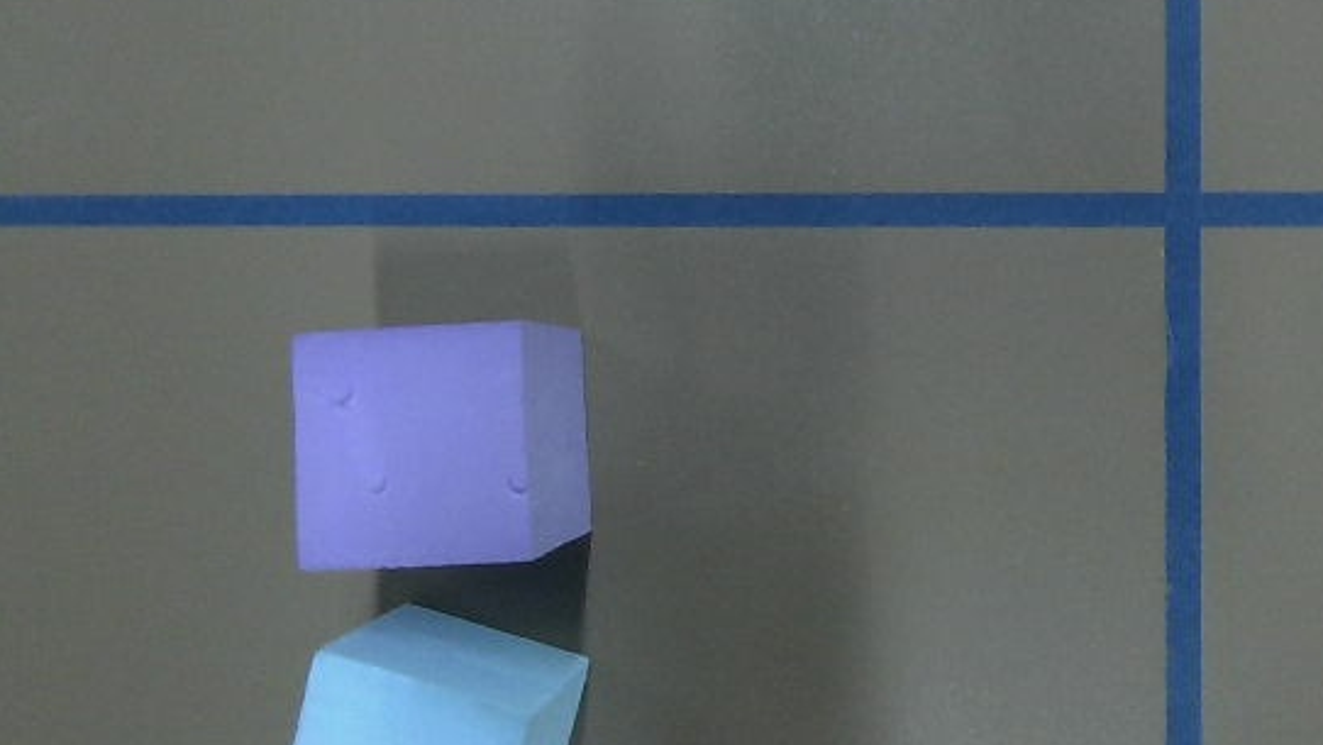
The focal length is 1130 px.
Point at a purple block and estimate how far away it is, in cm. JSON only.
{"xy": [440, 436], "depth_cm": 28.9}
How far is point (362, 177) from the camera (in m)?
0.358
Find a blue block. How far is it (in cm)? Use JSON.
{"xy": [435, 729], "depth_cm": 28.6}
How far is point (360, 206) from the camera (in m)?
0.357
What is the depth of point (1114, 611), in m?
0.331
